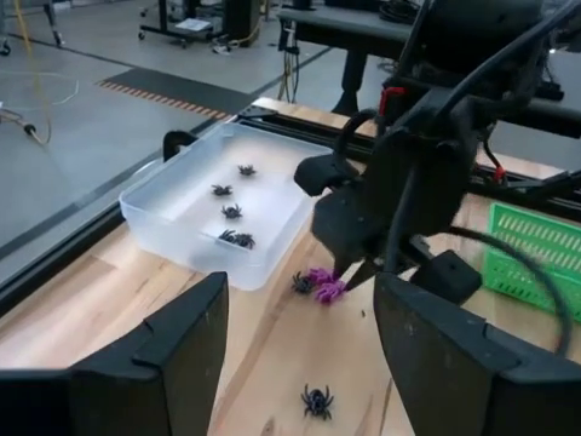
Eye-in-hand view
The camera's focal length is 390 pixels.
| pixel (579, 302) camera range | 42.2 cm. |
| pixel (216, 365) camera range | 8.8 cm. |
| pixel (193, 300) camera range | 8.4 cm. |
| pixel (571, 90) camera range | 90.8 cm. |
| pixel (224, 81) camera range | 332.9 cm. |
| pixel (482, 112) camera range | 24.2 cm. |
